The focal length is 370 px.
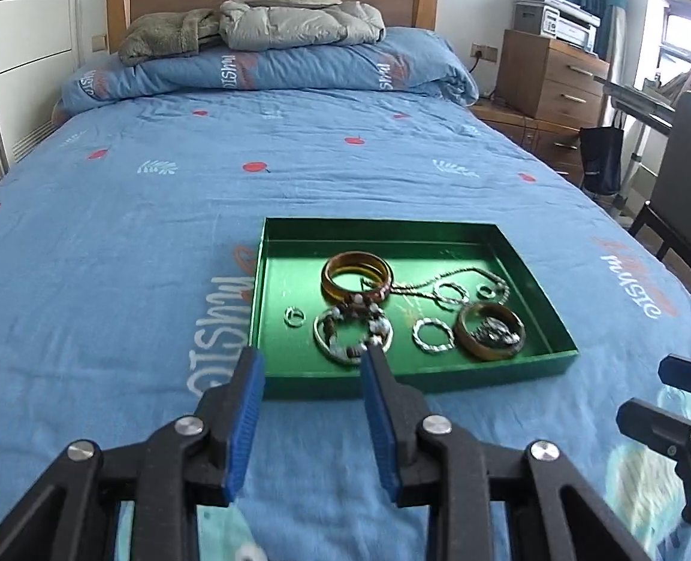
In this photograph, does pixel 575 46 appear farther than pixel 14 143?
Yes

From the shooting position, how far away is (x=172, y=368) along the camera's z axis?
283 millimetres

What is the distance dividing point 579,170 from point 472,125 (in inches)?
46.16

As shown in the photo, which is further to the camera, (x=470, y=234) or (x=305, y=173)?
(x=305, y=173)

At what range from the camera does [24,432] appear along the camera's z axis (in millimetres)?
203

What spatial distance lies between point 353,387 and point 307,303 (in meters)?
0.115

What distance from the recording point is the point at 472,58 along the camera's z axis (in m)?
1.637

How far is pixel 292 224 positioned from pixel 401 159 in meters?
0.358

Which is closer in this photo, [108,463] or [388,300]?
[108,463]

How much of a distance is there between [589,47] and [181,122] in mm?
2014

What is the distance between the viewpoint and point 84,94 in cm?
90.3

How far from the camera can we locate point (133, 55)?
909 mm

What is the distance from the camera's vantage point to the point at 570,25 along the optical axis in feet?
4.175

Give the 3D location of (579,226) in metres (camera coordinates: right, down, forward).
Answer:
(0.424, -0.089, 0.562)

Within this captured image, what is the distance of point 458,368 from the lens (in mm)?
274

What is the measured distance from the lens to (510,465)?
73 millimetres

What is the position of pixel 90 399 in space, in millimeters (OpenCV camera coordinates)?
(-211, 105, 244)

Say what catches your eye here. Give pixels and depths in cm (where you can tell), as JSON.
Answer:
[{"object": "brown bangle", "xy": [468, 342]}, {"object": "small ring", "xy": [294, 315]}, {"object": "blue bed", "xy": [90, 275], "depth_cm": 35.4}, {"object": "twisted ring", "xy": [432, 336]}, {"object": "amber bangle", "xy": [357, 275]}, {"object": "bead bracelet", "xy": [348, 335]}]
